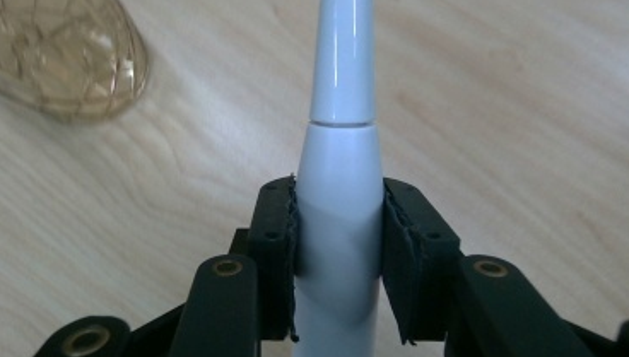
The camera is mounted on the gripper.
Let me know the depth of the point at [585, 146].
213 millimeters.
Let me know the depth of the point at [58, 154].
203 millimeters.
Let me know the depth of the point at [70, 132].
205 millimeters.
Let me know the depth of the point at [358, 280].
91 millimeters.
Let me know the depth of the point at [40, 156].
202 millimeters.
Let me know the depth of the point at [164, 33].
219 millimeters.
